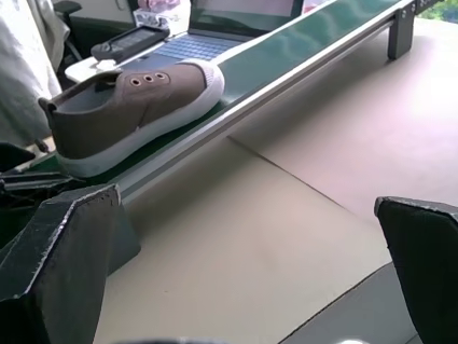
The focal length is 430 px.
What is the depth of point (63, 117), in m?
0.311
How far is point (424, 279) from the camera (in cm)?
8.3
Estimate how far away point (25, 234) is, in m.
0.071
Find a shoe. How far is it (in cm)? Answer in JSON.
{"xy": [133, 106], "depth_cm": 33.4}
